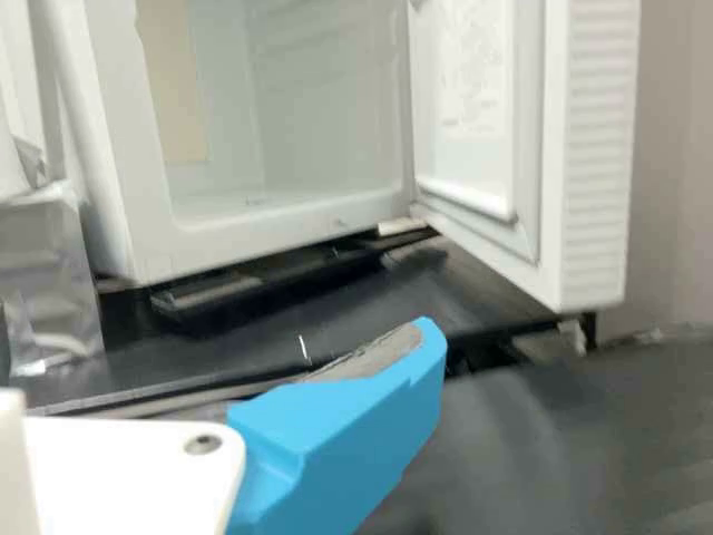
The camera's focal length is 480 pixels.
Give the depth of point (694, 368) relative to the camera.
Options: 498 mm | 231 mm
231 mm
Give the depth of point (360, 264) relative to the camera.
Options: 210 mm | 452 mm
452 mm
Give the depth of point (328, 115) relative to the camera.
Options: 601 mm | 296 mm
601 mm
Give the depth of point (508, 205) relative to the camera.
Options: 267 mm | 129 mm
267 mm
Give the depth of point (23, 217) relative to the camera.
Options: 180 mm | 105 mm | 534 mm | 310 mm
310 mm
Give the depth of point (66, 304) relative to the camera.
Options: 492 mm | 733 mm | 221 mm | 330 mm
330 mm
